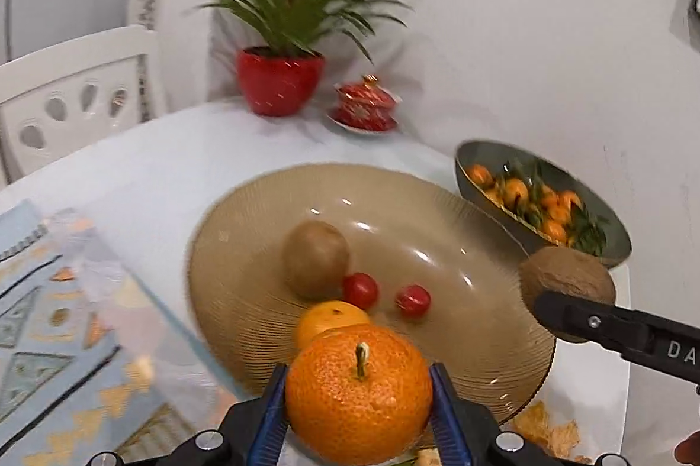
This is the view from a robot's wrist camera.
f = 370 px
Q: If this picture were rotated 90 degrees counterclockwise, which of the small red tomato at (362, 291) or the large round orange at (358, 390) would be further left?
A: the small red tomato
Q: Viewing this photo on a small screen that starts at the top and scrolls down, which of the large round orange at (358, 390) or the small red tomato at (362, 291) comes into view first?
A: the small red tomato
